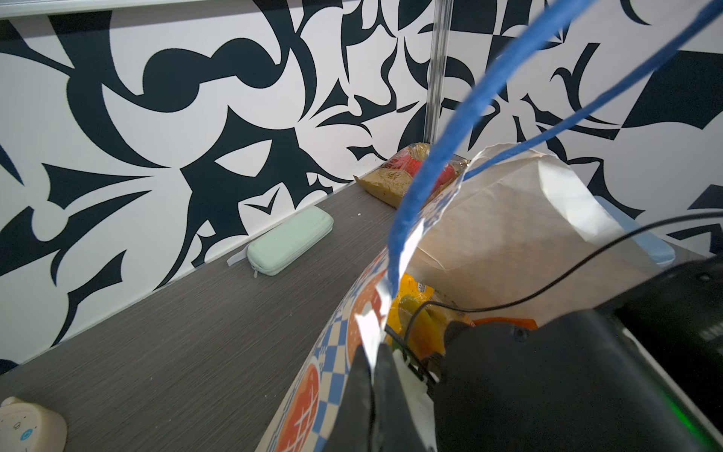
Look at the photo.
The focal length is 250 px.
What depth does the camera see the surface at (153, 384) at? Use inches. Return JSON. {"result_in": 14.1}
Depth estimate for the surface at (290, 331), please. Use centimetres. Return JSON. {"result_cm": 40.6}
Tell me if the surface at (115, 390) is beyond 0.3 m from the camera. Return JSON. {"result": true}
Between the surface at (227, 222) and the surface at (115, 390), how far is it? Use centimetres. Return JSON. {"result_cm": 29.4}
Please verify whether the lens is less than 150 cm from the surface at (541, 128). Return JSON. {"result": true}
